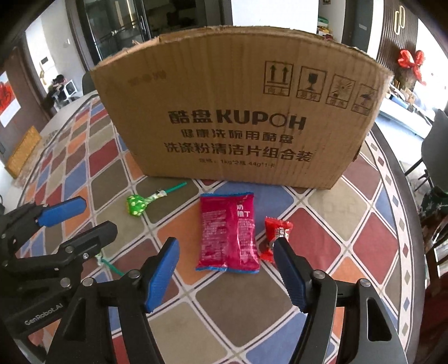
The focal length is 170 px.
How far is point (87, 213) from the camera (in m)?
0.190
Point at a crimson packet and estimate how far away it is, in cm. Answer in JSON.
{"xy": [228, 232], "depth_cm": 15.0}
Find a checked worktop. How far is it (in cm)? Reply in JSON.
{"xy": [330, 238], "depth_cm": 15.3}
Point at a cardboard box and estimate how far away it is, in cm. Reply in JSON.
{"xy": [238, 112], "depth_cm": 11.1}
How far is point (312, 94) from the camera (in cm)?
8.7
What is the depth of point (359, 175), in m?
0.189
